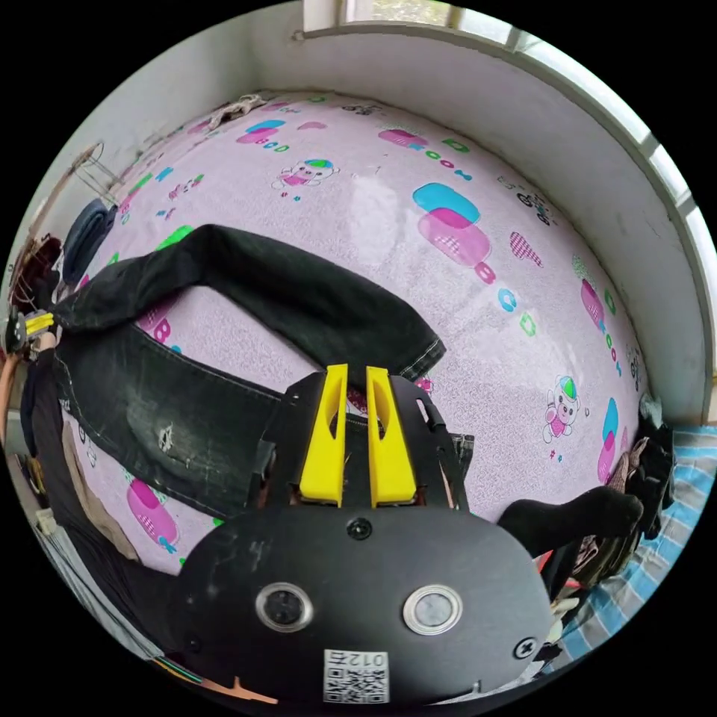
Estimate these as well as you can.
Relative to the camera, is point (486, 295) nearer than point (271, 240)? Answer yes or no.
no
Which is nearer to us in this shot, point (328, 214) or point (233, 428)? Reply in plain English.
In the comparison between point (328, 214) and point (233, 428), the closer to the camera is point (233, 428).
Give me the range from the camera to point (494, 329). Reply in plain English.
Seen from the camera, point (494, 329) lies at a depth of 381 millimetres.
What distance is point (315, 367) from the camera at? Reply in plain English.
From the look of it, point (315, 367) is 336 millimetres from the camera.
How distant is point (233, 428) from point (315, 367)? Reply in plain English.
The straight-line distance between point (315, 367) and point (233, 428) is 177 millimetres.
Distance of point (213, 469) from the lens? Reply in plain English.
Point (213, 469) has a depth from the camera of 294 millimetres.
